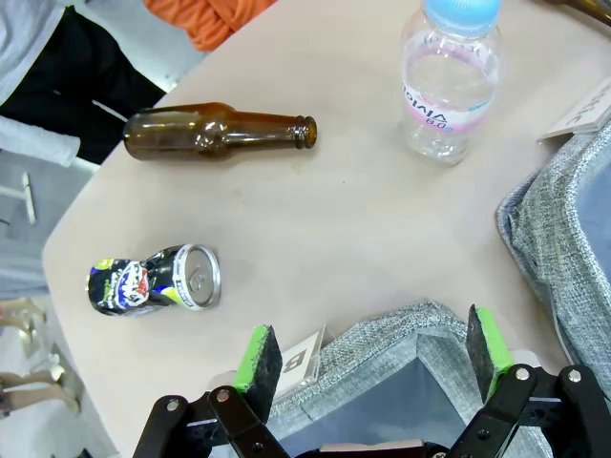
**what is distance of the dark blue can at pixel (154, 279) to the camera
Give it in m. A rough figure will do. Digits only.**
0.26

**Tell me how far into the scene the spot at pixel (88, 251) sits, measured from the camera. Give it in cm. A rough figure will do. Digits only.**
35

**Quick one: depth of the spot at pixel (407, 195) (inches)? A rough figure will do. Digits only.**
10

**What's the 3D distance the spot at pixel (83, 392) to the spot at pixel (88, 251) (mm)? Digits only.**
1565

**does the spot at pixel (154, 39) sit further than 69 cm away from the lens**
Yes

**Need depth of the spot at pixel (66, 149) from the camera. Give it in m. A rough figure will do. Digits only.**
0.70

